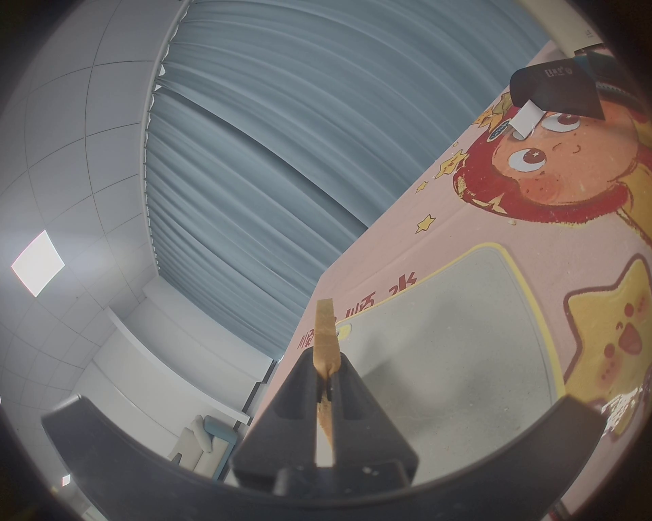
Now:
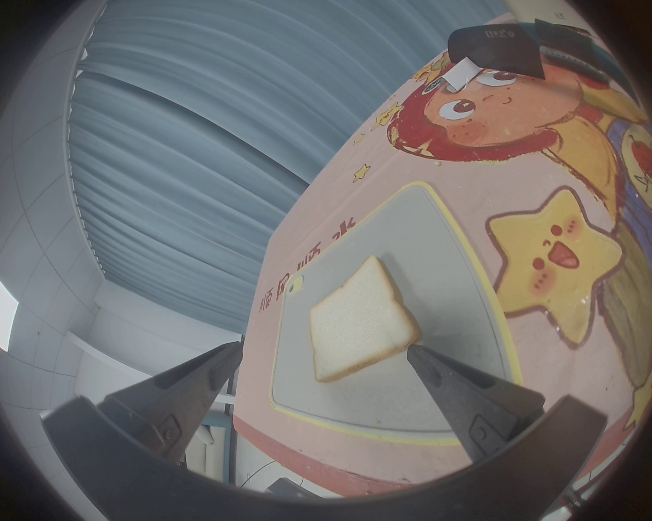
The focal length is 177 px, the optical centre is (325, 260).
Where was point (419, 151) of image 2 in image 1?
[490, 206]
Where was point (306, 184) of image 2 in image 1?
[364, 227]
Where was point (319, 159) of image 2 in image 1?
[378, 203]
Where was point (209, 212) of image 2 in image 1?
[268, 240]
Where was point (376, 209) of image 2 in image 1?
[442, 267]
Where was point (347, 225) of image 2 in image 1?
[407, 280]
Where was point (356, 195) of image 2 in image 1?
[419, 248]
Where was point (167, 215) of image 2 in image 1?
[229, 234]
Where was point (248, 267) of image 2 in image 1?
[296, 298]
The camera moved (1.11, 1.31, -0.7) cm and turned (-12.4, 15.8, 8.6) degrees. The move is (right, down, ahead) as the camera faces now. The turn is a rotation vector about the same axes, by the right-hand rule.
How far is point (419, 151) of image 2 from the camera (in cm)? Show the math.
Match in image 1: (490, 206)
Lens distortion: too large to triangulate
Estimated depth ≈ 16.8 cm
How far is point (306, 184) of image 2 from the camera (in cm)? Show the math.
Match in image 1: (364, 227)
Lens distortion: small
With the camera's turn undone = (364, 227) rotated by (12.4, -15.8, -8.6) degrees = (307, 184)
Shift in x = 307 - 306 = 1 px, too small to triangulate
Estimated depth ≈ 98.3 cm
